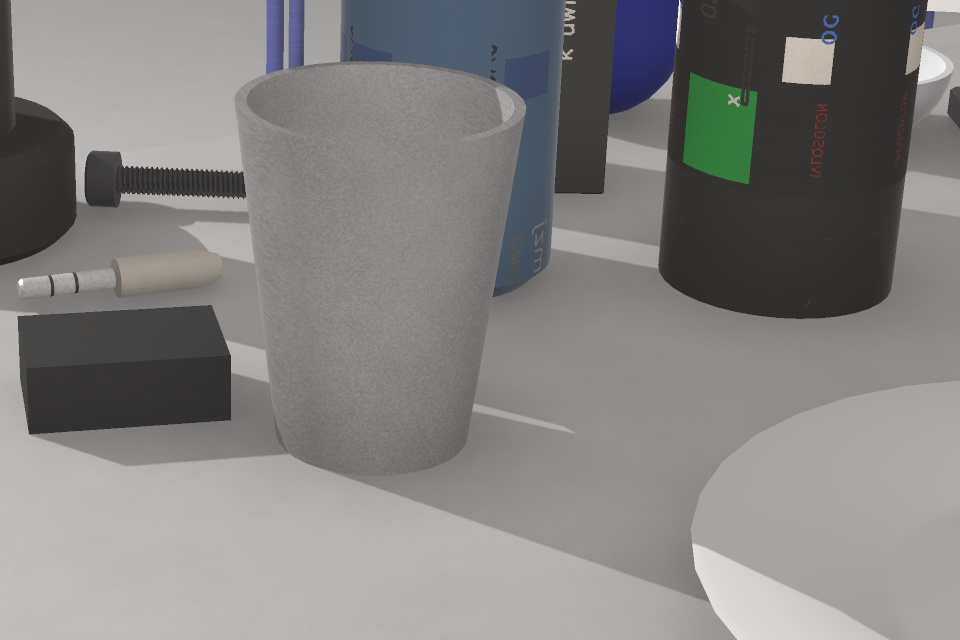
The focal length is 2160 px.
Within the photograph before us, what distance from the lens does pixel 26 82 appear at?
11.248 ft

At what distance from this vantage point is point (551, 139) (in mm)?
670

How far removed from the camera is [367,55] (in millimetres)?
648

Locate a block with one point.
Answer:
[123, 369]

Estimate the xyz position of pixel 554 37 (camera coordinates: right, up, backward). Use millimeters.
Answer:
(23, 86, -655)

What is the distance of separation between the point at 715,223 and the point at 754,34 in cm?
6.2

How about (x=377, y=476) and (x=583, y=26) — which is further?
(x=583, y=26)

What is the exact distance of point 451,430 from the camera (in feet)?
1.858

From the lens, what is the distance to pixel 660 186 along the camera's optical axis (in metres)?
0.785

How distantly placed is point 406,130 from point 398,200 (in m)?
0.066

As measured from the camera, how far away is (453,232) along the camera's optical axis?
53.3cm

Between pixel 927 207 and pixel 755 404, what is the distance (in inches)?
7.65

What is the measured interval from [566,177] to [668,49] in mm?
92

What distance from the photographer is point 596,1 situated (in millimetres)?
746

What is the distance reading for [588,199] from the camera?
76.8 cm

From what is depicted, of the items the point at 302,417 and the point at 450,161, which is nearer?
the point at 450,161

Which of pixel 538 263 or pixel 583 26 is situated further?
pixel 583 26

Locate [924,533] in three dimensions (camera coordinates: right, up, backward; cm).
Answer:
(11.0, -5.3, -53.6)
